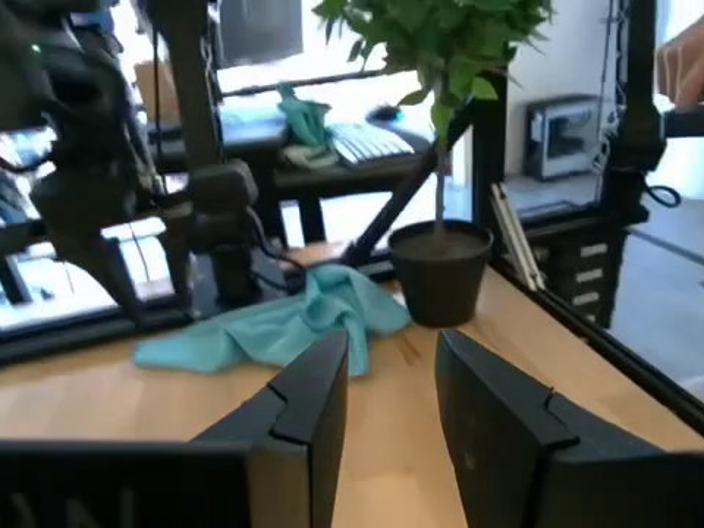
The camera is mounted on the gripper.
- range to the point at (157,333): 61 cm
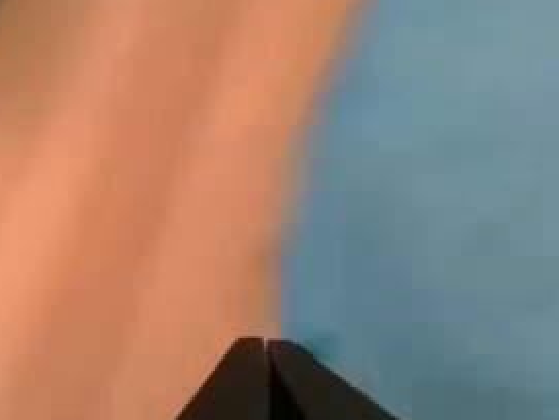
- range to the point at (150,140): 18 cm
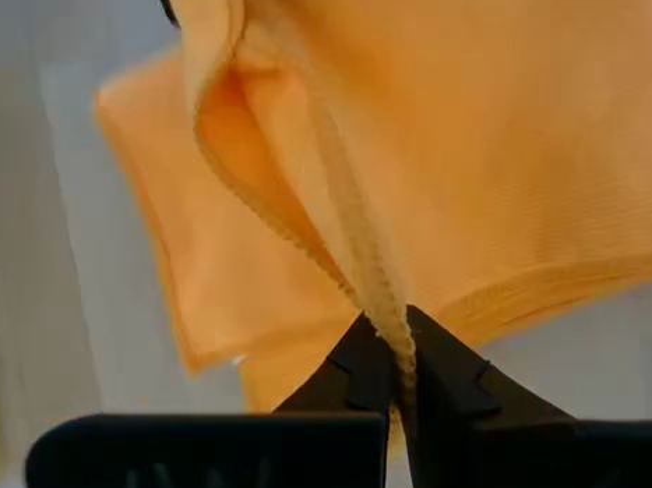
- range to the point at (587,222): 14 cm
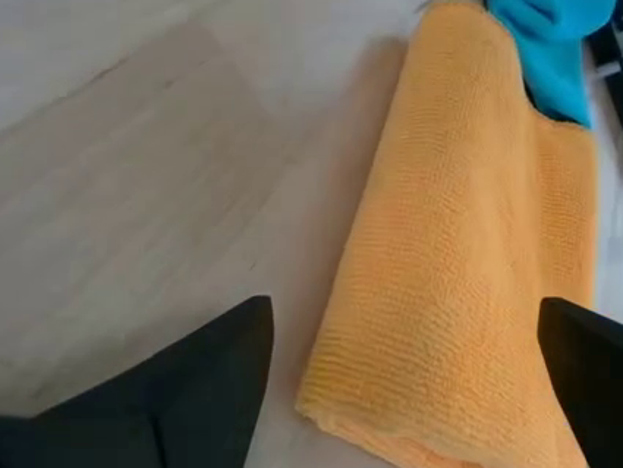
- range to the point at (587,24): 26 cm
